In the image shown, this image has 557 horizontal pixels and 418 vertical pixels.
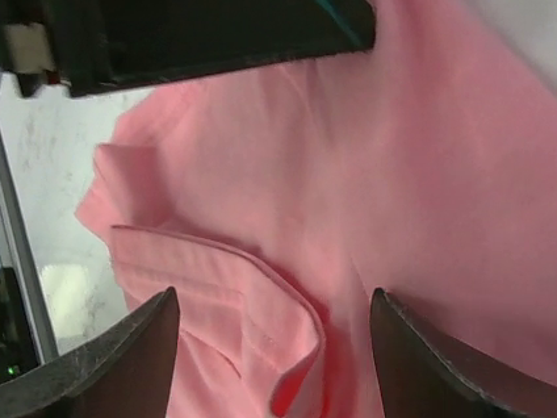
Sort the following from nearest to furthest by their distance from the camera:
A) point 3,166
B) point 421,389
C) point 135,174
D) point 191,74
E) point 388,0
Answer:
point 421,389 → point 191,74 → point 388,0 → point 135,174 → point 3,166

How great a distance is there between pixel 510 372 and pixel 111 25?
10.8 cm

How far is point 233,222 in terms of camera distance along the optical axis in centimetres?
21.7

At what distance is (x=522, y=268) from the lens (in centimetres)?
13.5

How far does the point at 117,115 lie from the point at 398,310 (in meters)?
0.237

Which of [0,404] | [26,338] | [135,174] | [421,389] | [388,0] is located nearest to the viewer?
[0,404]

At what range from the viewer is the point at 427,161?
0.505ft

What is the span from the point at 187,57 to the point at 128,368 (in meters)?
0.073

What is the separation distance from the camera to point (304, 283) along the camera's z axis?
18.7 cm

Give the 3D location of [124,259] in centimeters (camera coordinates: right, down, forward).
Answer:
(-7.3, 2.4, 24.3)

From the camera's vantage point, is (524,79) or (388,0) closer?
(524,79)

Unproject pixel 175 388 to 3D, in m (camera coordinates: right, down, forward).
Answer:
(-0.048, 0.083, 0.235)

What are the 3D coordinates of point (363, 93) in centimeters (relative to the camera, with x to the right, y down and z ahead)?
(2.7, -3.7, 16.7)

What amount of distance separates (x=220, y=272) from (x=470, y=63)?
0.123 m

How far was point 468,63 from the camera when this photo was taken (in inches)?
5.80

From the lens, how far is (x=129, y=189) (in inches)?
9.97

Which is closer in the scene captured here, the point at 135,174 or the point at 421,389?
the point at 421,389

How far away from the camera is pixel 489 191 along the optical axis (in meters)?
0.142

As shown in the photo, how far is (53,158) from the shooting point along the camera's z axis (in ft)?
1.279

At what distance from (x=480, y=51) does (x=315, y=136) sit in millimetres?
62

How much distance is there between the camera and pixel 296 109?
19.3 cm

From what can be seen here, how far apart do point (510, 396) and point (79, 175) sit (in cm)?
33.0
